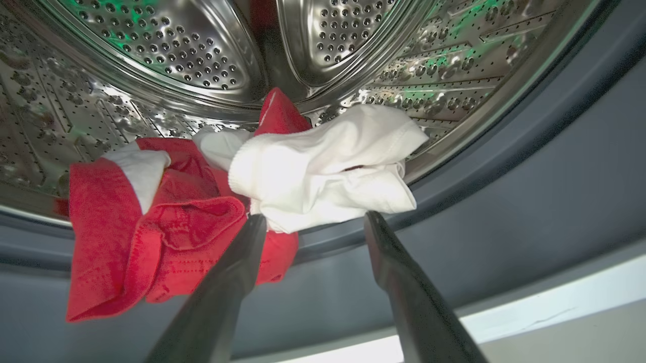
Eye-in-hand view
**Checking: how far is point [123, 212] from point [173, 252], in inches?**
It's about 1.7 inches.

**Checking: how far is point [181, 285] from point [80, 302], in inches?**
It's about 1.7 inches.

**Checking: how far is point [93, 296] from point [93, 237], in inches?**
It's about 1.2 inches.

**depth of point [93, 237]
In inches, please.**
4.8 inches or so.

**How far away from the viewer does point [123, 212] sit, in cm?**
The camera is 13.9 centimeters from point [123, 212].

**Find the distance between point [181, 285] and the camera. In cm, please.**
The depth is 12.2 centimeters.

